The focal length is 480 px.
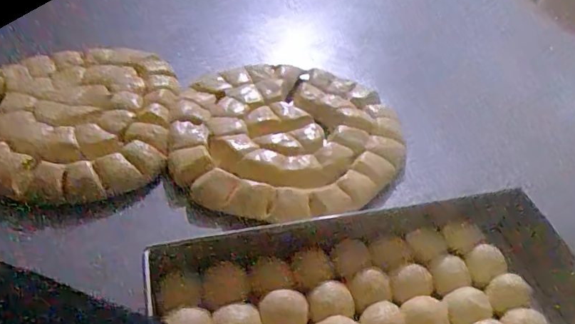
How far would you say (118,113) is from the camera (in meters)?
0.61

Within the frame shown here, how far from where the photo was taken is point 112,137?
1.984 feet

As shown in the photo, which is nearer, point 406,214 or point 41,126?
point 406,214

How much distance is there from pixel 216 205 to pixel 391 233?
0.656ft

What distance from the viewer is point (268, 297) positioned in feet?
1.43

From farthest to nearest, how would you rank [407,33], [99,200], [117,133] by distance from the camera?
[407,33] > [117,133] > [99,200]

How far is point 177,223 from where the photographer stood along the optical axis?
541 millimetres

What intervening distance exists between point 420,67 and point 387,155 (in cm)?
47.7

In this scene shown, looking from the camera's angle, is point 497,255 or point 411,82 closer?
point 497,255

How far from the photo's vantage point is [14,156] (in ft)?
1.78

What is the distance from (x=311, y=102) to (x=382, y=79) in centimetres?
35.6

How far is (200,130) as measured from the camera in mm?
617

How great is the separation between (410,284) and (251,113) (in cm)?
31.0

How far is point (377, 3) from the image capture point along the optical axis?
2.584 feet

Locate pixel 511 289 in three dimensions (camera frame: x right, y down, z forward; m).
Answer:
(0.225, 0.128, 0.465)

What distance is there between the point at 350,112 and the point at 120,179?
0.32 meters

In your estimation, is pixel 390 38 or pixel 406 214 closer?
pixel 406 214

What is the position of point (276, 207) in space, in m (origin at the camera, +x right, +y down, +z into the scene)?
(-0.013, 0.052, 0.543)

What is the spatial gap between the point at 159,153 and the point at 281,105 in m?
0.19

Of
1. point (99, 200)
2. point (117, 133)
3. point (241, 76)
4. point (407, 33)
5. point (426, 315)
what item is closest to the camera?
point (426, 315)

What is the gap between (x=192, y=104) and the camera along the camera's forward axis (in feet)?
2.14

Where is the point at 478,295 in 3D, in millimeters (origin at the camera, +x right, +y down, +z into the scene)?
(187, 131, 455)

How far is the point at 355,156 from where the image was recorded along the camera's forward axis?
0.60 meters
